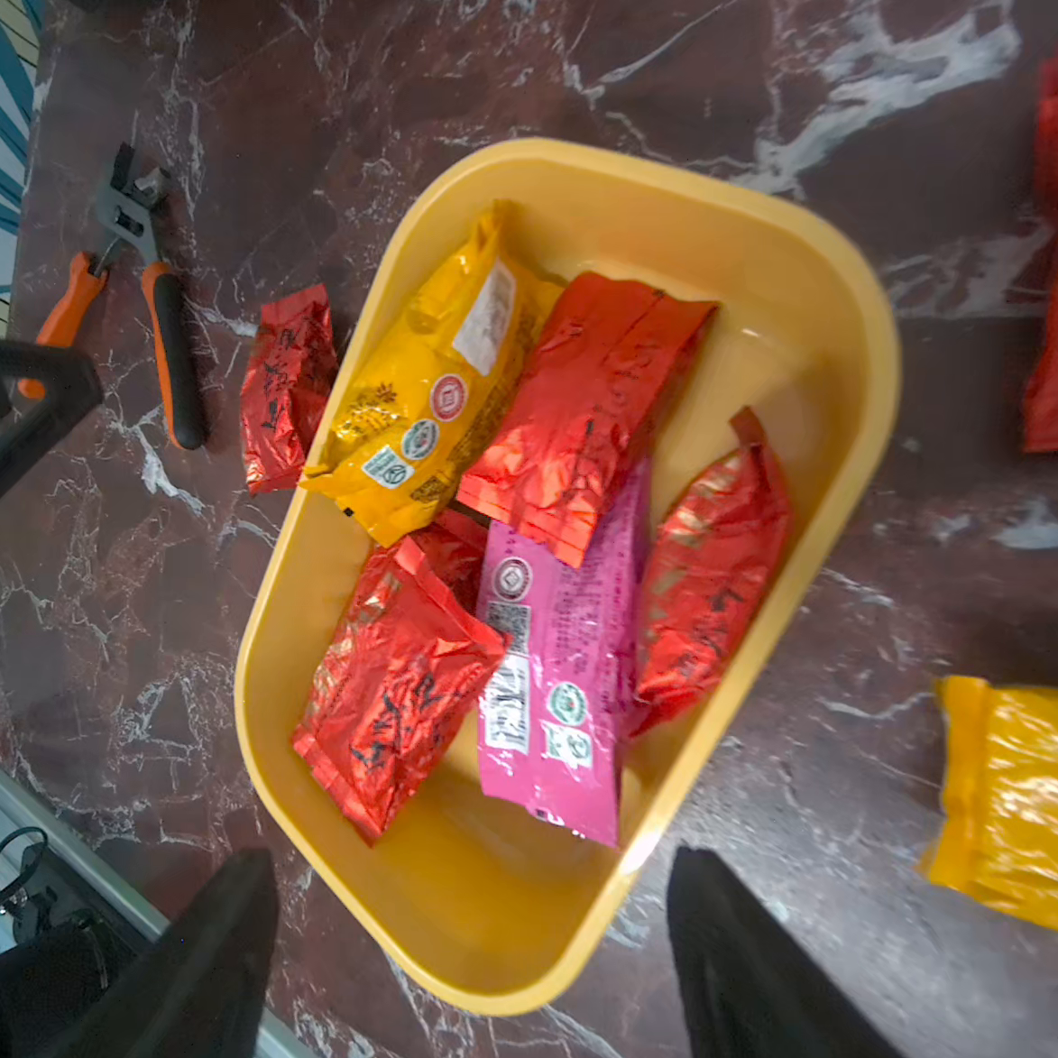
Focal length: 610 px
<question>In the robot's view, is the red sachet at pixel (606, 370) narrower than 2 centimeters?</question>
<answer>no</answer>
<question>Please state how far the red sachet at pixel (606, 370) has to travel left/right, up/down and forward/back, in directions relative to the camera, to get to the red bag at pixel (294, 363).</question>
<answer>left 12.7 centimeters, then up 2.2 centimeters, then forward 7.6 centimeters</answer>
